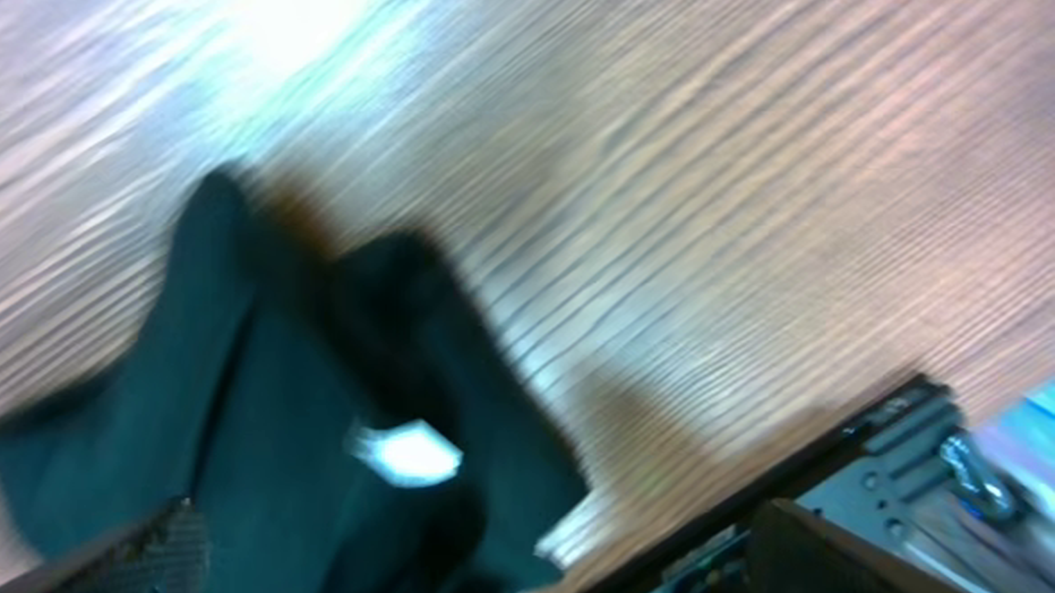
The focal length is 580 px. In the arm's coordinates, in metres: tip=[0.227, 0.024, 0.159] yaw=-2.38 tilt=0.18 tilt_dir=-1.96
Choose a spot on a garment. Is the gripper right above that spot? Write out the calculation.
Garment: pixel (296, 346)
Spot straight below the gripper: (416, 261)
Error right in the picture ~ -0.052 m
Error up in the picture ~ -0.031 m
Picture right, in the arm's axes = (cos(yaw), sin(yaw)) = (cos(-2.38), sin(-2.38)) = (-0.724, -0.690)
Picture up, in the arm's axes = (-sin(yaw), cos(yaw)) = (0.690, -0.724)
Move = error right * picture right + error up * picture up = -0.052 * (-0.724, -0.690) + (-0.031) * (0.690, -0.724) = (0.016, 0.058) m
Target = tip + move = (0.227, 0.024) + (0.016, 0.058) = (0.243, 0.082) m
Length of the move = sqrt(0.016**2 + 0.058**2) = 0.060 m
Lined up (within 0.02 m)? 0.060 >= 0.02, so no
